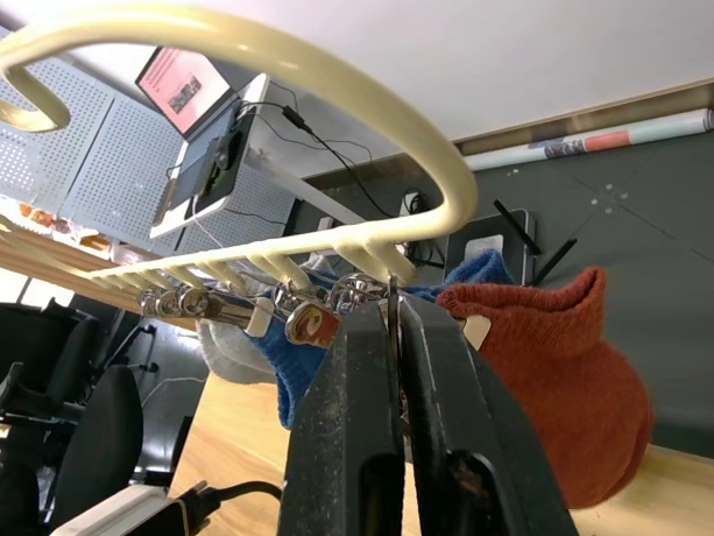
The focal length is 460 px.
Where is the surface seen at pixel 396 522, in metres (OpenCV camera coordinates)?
(0.005, 0.034, 0.061)

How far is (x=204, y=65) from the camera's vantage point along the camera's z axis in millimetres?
1163

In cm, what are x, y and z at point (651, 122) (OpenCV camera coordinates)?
(61.1, -30.0, 93.6)

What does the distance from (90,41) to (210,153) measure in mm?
1183

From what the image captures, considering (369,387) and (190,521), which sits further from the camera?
(190,521)

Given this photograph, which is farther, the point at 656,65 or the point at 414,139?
the point at 656,65

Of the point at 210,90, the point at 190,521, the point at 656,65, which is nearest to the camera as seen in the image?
the point at 190,521

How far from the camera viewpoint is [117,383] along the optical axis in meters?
1.051

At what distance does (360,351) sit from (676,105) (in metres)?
1.109

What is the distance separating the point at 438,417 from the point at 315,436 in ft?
0.057

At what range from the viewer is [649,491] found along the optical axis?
244 mm

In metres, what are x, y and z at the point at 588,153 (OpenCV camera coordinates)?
(0.527, -0.260, 1.030)

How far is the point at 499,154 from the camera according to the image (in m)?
1.171

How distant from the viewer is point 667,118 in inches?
36.17

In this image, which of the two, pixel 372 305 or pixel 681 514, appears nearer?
pixel 372 305

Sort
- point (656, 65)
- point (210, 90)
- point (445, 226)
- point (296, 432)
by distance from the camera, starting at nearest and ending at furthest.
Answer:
point (296, 432), point (445, 226), point (656, 65), point (210, 90)

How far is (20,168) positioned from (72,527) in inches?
64.62

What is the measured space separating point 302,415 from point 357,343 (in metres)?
0.016

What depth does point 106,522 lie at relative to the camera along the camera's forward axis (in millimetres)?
188

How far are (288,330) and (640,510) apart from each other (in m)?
0.241

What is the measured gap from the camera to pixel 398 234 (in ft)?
0.316

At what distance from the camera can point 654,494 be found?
0.242 meters

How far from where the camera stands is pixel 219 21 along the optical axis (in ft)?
0.213
